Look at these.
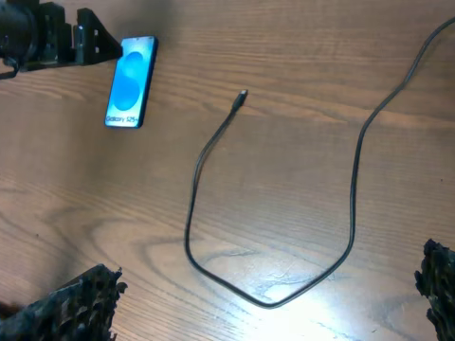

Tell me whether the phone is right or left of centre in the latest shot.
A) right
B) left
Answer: B
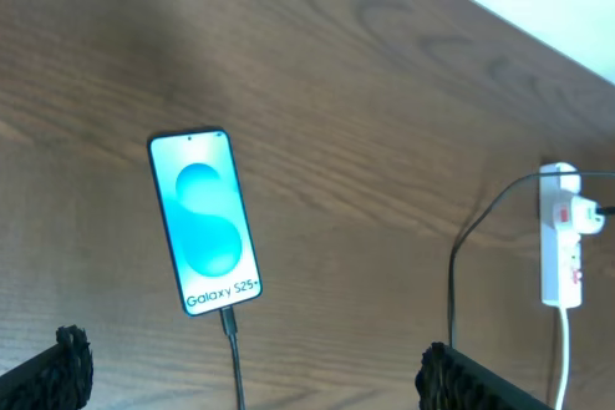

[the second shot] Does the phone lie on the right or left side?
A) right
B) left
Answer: B
